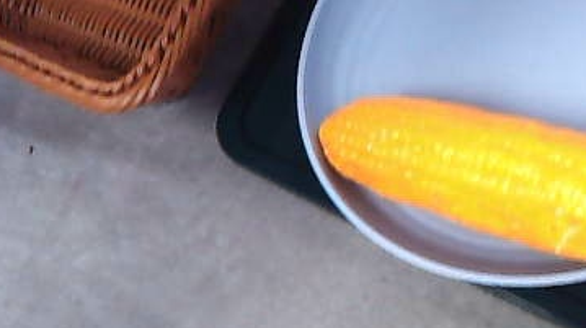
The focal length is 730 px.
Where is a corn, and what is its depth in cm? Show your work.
Location: (555, 190)
Opposite edges: (471, 226), (506, 114)
Size in pixels = √((506 − 471)² + (226 − 114)²) = 117 px
Real size ≈ 4.5 cm
Depth = focal length × real size / size in pixels = 730 × 4.5 / 117 = 28.1 cm
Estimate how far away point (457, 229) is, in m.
0.311
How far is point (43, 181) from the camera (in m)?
0.429
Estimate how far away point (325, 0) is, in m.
0.342
